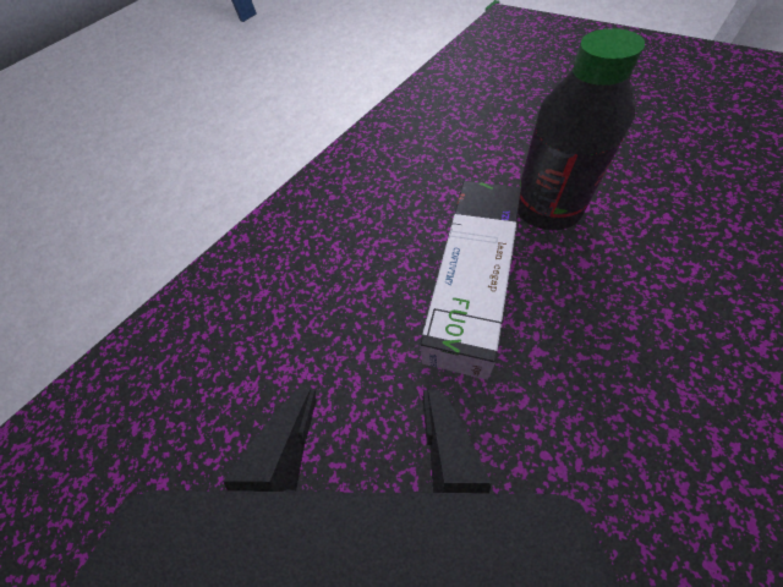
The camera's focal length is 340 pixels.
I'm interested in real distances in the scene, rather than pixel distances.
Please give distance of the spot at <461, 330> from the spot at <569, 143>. 13cm
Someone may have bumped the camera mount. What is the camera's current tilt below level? 60°
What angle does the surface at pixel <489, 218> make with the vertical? 90°
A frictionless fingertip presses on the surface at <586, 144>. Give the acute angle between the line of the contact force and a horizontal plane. 0°
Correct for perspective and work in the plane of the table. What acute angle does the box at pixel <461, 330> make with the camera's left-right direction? 74°
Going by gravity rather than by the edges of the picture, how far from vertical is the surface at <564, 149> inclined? 1°
